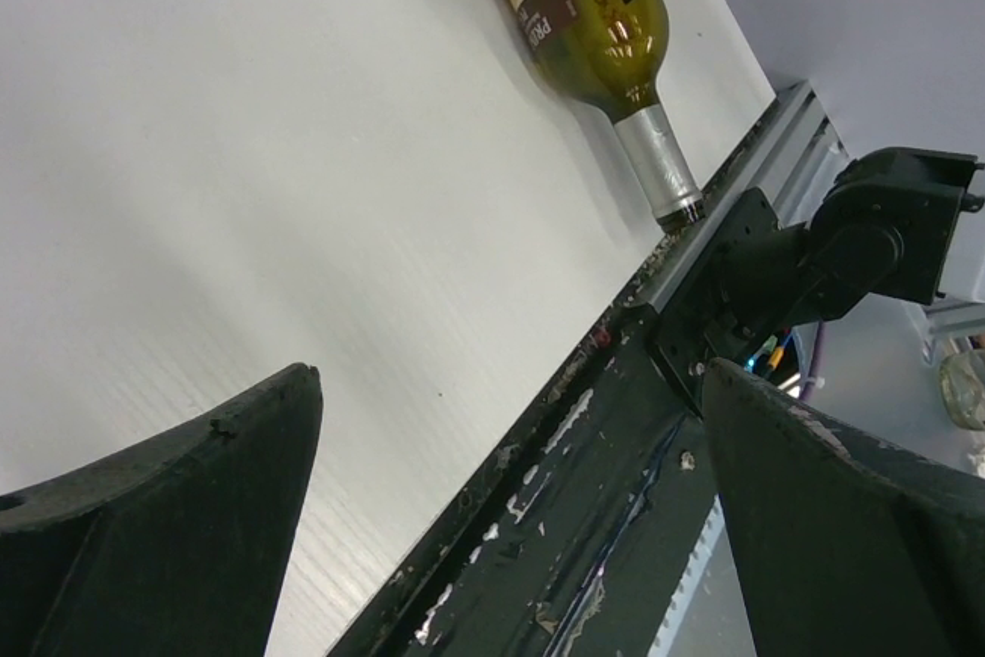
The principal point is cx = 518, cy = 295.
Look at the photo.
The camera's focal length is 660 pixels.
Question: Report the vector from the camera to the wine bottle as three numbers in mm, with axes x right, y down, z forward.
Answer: 35, -151, 335

